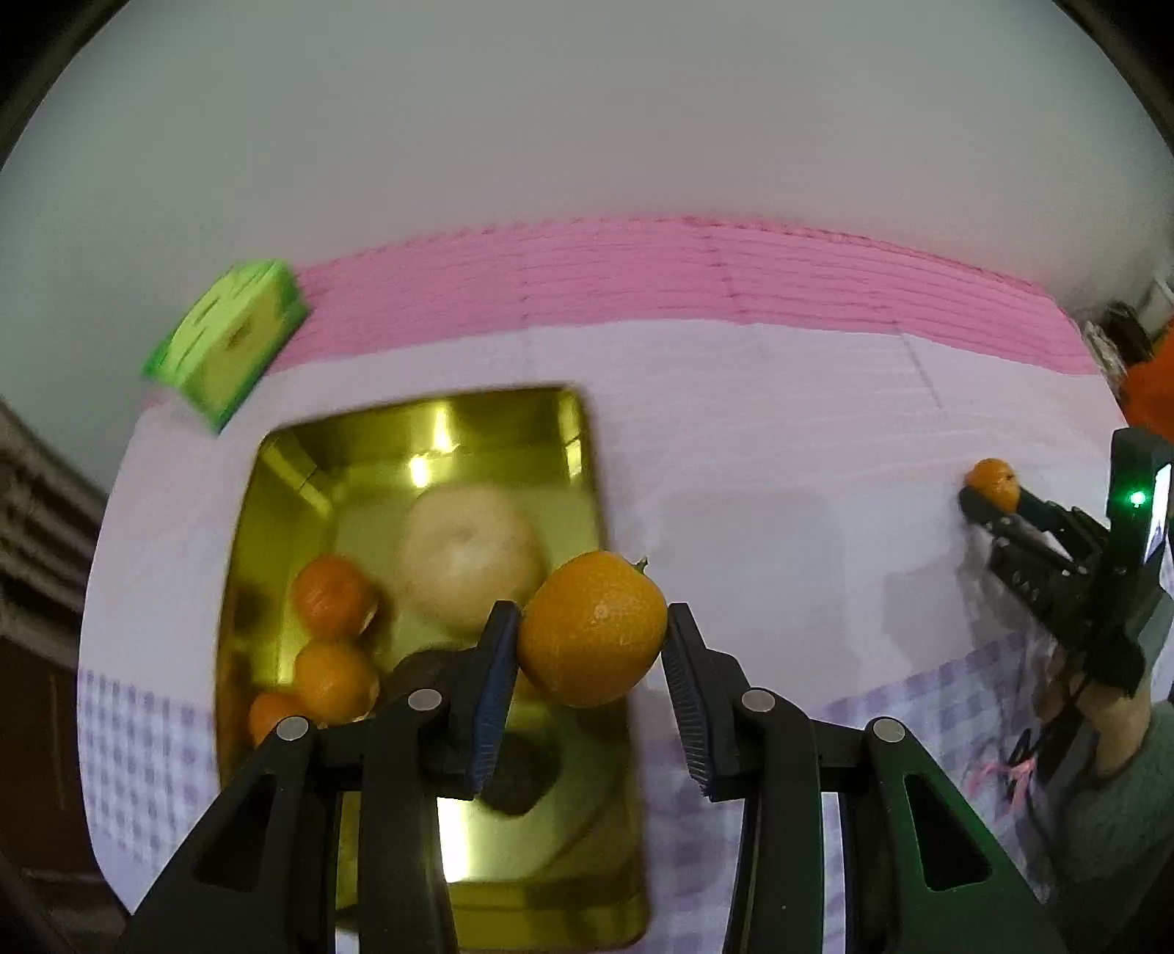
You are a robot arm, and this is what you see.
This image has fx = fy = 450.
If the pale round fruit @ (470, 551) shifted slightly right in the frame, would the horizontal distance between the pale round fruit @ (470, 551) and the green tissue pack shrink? no
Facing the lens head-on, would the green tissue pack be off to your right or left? right
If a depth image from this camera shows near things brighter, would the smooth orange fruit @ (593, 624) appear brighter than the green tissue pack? yes
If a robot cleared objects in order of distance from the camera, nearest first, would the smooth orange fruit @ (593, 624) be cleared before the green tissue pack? yes
